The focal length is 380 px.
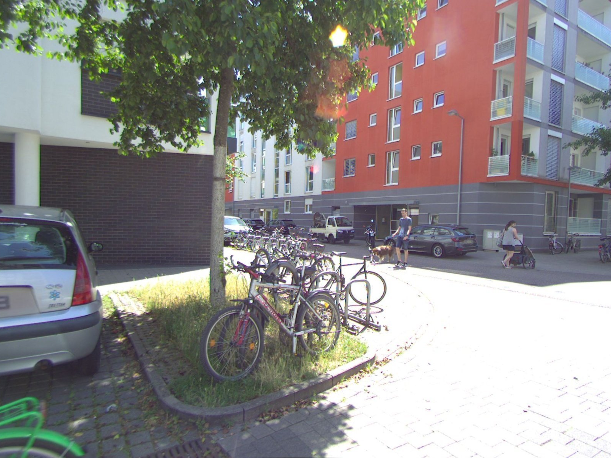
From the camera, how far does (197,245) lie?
34.8ft

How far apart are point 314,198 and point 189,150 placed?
2341 cm

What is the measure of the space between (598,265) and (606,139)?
573 centimetres

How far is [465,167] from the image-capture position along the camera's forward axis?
69.1 ft

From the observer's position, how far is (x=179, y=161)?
10380 mm

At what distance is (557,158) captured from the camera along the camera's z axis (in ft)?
70.1

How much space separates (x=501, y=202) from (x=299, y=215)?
18.8m

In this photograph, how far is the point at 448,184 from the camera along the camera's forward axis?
71.9 feet

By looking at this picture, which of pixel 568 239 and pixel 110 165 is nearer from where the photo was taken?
pixel 110 165

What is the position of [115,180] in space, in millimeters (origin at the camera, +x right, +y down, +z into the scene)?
(-5114, -1245, 10013)

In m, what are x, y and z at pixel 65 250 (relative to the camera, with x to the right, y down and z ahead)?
(-2.05, 0.17, 3.17)

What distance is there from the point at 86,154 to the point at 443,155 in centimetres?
1875

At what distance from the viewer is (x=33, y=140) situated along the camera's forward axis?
27.7 feet

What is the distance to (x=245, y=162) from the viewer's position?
46.3 metres

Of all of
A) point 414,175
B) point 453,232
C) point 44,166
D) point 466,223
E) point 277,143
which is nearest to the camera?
point 277,143

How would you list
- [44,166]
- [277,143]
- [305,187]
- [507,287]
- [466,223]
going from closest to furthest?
[277,143]
[507,287]
[44,166]
[466,223]
[305,187]

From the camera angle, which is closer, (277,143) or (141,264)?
(277,143)

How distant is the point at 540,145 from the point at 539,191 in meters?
2.31

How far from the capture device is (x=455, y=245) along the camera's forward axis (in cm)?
1647

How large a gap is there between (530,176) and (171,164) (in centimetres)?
1803

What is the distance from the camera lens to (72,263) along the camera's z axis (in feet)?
10.5

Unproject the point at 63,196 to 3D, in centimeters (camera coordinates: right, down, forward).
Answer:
(-638, -82, 974)

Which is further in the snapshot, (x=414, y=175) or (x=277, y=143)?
(x=414, y=175)
